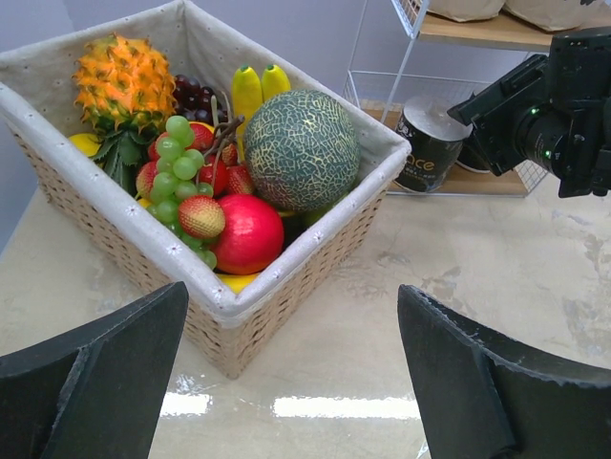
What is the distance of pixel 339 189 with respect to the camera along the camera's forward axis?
1.159 ft

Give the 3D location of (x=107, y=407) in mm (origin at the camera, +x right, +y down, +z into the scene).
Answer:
(-49, 42, 89)

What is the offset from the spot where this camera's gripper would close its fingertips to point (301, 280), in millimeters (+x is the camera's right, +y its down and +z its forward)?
(-2, 23, 217)

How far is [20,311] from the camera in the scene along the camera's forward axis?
396 mm

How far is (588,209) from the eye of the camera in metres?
0.627

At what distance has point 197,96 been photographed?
49.7cm

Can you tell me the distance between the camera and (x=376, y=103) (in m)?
0.695

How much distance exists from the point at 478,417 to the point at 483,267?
49.0 cm

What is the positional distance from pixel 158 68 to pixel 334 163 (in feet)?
0.730

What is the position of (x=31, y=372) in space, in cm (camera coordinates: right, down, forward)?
(-5.1, 2.5, 6.6)

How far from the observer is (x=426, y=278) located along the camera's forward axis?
1.633 ft

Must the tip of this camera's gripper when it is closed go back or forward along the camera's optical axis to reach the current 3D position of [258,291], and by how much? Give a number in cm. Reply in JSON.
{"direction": "forward", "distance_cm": 10.8}

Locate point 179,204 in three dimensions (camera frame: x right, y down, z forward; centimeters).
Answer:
(-11.0, -2.4, 31.2)

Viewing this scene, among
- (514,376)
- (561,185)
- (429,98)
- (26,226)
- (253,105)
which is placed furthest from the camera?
(429,98)

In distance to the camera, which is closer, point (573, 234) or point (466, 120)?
point (466, 120)

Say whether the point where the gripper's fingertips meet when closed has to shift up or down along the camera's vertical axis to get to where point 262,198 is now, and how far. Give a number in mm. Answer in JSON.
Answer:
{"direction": "up", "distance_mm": 59}

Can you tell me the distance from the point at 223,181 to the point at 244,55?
174 mm

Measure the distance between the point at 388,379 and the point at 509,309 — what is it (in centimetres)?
20.2

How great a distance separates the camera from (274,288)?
0.905 feet

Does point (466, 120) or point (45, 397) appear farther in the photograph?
point (466, 120)

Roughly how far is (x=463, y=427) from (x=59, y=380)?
0.289ft

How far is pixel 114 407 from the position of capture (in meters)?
0.092

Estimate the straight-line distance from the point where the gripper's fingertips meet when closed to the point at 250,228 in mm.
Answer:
197

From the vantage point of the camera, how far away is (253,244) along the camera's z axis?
1.107 feet

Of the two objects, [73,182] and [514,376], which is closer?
[514,376]

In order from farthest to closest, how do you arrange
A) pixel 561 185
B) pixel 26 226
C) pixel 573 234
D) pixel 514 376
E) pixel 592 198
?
pixel 592 198, pixel 573 234, pixel 26 226, pixel 561 185, pixel 514 376

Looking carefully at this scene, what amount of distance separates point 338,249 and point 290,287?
0.091m
